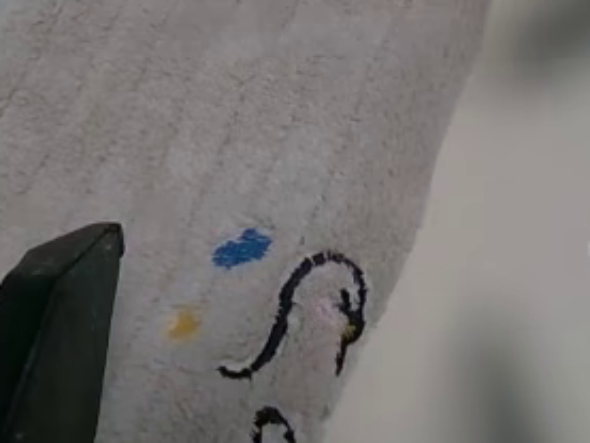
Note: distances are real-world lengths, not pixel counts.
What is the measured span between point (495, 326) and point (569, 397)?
1.7 cm

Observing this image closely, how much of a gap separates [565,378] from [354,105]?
0.068m

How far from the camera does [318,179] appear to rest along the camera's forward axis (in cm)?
16.9

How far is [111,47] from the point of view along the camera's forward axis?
0.186 meters

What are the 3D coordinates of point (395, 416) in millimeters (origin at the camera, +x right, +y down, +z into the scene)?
(17, 34, 147)

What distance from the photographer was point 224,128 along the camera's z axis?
0.175m

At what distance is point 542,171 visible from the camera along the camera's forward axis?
0.173 meters

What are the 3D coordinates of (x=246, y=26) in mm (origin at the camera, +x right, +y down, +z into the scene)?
(-11, -44, 187)

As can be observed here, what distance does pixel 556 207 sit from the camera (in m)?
0.169

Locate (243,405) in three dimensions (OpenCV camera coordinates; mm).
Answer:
(-9, 31, 143)

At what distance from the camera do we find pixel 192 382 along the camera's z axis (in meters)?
0.145

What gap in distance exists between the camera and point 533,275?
0.161m

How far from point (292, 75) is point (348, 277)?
48 millimetres

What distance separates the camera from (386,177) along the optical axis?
17.0cm

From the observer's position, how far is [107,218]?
16.4cm

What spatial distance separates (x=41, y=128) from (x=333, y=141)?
0.062 meters

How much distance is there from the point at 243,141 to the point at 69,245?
2.64 inches

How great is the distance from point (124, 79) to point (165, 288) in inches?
2.06
